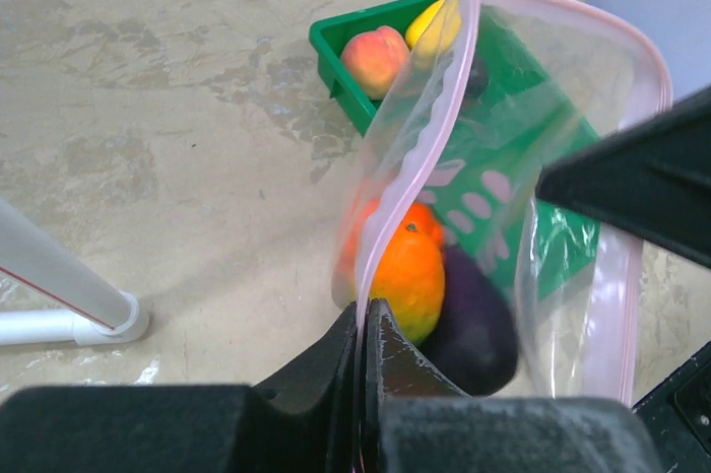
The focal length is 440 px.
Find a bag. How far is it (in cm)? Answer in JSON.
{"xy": [530, 74], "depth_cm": 16.3}
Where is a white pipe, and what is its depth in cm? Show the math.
Pixel: (7, 328)
Edges: (48, 310), (49, 342)
Size in pixels = sqrt((49 - 48)^2 + (342 - 310)^2) = 32 px
Physical size ≈ 2.5 cm
Distance = focal length * physical size / size in pixels = 440 * 2.5 / 32 = 34.4 cm
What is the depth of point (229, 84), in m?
0.48
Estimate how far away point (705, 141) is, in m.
0.13
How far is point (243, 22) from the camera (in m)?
0.52
